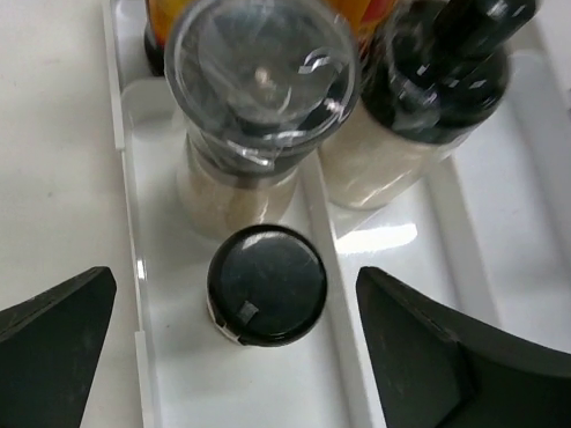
* **camera-to-pixel 544,363 distance:** 2.8 inches.
* **viewer distance to pixel 19,182:** 9.8 inches.
* **Distance (pixel 544,363, pixel 511,185):** 10.3 inches.
* **Distance (pixel 120,209, pixel 32,119):** 3.1 inches.
